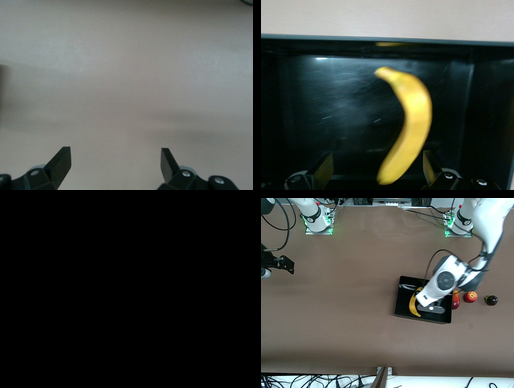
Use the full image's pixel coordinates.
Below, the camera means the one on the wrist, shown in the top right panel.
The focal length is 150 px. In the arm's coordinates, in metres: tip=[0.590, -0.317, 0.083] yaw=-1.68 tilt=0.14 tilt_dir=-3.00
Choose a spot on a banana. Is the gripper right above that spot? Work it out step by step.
Banana: at (409, 126)
Going straight down, the gripper lands at: (380, 120)
Error right in the picture ≈ 0.044 m
Error up in the picture ≈ 0.003 m
Picture right, in the arm's axes = (cos(yaw), sin(yaw)) = (cos(-1.68), sin(-1.68)) = (-0.109, -0.994)
Picture up, in the arm's axes = (-sin(yaw), cos(yaw)) = (0.994, -0.109)
Move = error right · picture right + error up · picture up = 0.044 · (-0.109, -0.994) + 0.003 · (0.994, -0.109) = (-0.002, -0.044) m
Target = tip + move = (0.590, -0.317) + (-0.002, -0.044) = (0.588, -0.361) m
Distance to move = √((-0.002)² + (-0.044)²) = 0.044 m
Lined up (within 0.02 m)? 0.044 ≥ 0.02, so no
